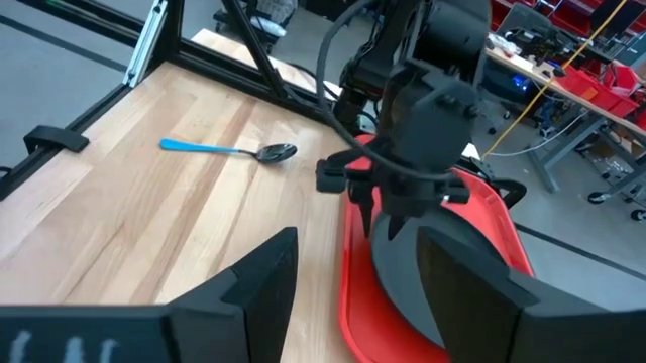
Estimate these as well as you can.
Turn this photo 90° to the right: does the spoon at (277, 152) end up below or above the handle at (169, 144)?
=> below
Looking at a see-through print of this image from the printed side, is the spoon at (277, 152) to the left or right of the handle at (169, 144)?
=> right
